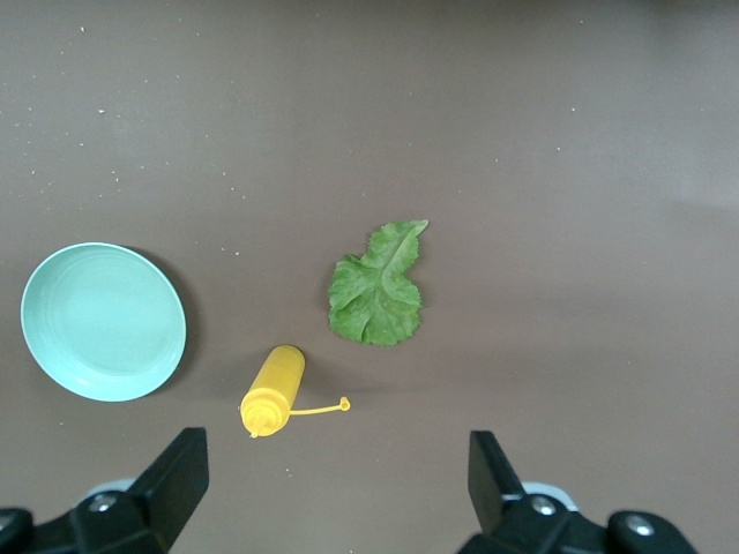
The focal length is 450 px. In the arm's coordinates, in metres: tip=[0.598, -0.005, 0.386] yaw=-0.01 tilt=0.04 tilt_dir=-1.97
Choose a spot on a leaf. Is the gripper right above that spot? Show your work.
Leaf: pixel (373, 299)
Where the gripper would land: (365, 281)
Error right in the image: about 0.009 m
Error up in the image: about -0.023 m
Image right, in the arm's axes = (cos(yaw), sin(yaw)) = (cos(-0.01), sin(-0.01)) = (1.000, -0.010)
Image up, in the arm's axes = (-sin(yaw), cos(yaw)) = (0.010, 1.000)
Move = error right * image right + error up * image up = 0.009 * (1.000, -0.010) + (-0.023) * (0.010, 1.000) = (0.009, -0.023) m
Target = tip + move = (0.598, -0.005) + (0.009, -0.023) = (0.607, -0.028) m
Distance to move = sqrt(0.009^2 + (-0.023)^2) = 0.025 m
Lined up (within 0.02 m)? 0.025 >= 0.02, so no
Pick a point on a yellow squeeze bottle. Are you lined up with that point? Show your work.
Yellow squeeze bottle: pixel (268, 403)
Where the gripper would land: (365, 281)
Error right in the image: about -0.090 m
Error up in the image: about -0.095 m
Image right, in the arm's axes = (cos(yaw), sin(yaw)) = (cos(-0.01), sin(-0.01)) = (1.000, -0.010)
Image up, in the arm's axes = (-sin(yaw), cos(yaw)) = (0.010, 1.000)
Move = error right * image right + error up * image up = -0.090 * (1.000, -0.010) + (-0.095) * (0.010, 1.000) = (-0.091, -0.094) m
Target = tip + move = (0.598, -0.005) + (-0.091, -0.094) = (0.507, -0.099) m
Distance to move = sqrt((-0.091)^2 + (-0.094)^2) = 0.131 m
Lined up (within 0.02 m)? 0.131 >= 0.02, so no
